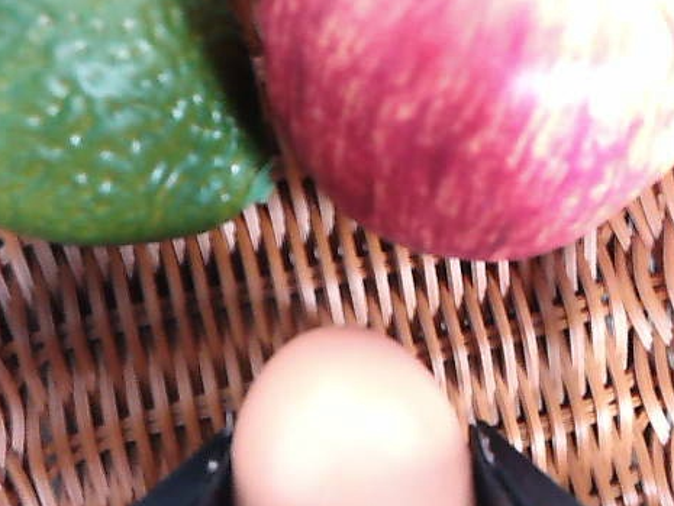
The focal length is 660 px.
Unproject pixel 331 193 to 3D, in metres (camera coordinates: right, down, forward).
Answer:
(-0.001, -0.010, 0.106)

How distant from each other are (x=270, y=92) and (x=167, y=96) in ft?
0.05

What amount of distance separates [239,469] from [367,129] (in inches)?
2.28

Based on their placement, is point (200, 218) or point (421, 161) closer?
point (421, 161)

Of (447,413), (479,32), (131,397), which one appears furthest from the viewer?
(131,397)

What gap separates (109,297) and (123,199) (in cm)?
4.6

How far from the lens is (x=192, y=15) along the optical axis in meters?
0.10

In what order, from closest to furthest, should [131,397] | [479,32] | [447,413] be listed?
[479,32]
[447,413]
[131,397]

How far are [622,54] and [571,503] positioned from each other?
0.06m

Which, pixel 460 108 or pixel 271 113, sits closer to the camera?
pixel 460 108

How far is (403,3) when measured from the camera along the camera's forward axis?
73 millimetres

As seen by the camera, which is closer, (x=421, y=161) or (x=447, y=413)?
(x=421, y=161)

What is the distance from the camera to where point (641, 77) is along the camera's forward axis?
0.07m

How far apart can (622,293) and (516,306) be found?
0.02 metres

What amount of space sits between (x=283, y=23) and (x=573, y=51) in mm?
36

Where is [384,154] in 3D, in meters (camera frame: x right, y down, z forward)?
(0.006, -0.012, 0.084)

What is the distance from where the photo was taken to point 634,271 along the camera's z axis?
0.14m

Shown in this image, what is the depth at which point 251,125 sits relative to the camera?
0.356ft

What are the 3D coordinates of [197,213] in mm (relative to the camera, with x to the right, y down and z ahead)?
(-23, -6, 109)

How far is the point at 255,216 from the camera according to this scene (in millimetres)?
140

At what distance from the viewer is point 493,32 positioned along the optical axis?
0.07 meters

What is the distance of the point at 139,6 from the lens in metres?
0.09

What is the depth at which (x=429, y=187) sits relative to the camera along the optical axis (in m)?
0.08
